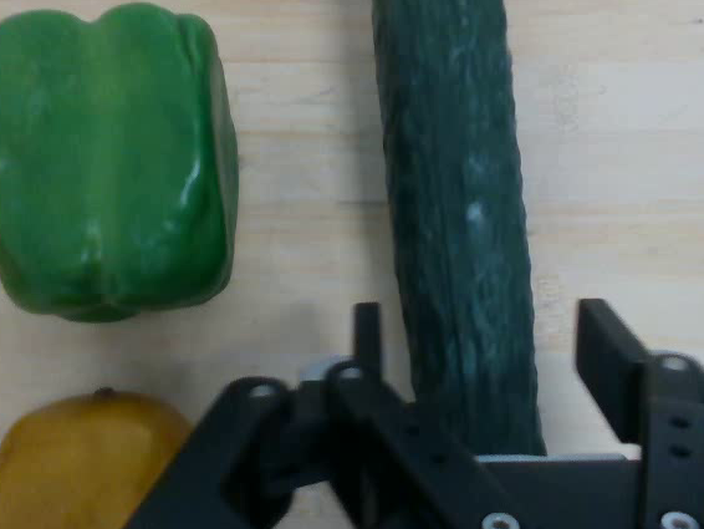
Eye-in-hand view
The camera sees the yellow-orange fruit @ (72,478) at a depth of seven inches.
Measured from the camera, the surface at (566,171) is nine inches away.
From the camera's viewpoint, the farther of the pepper @ (106,162) and the surface at (429,437) is the pepper @ (106,162).
The actual distance between the yellow-orange fruit @ (72,478) and the surface at (638,168) is close to seven inches.
As far as I can tell, the surface at (55,396) is eight inches from the camera.
